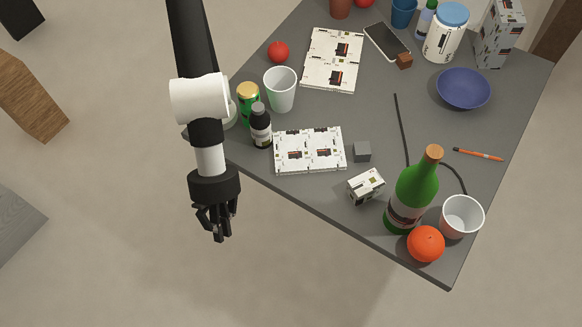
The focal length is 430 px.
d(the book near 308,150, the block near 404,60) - 38.5 cm
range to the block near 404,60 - 118.2 cm
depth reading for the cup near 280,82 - 112.7 cm
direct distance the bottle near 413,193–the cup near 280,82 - 49.2 cm
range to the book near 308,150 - 106.3 cm
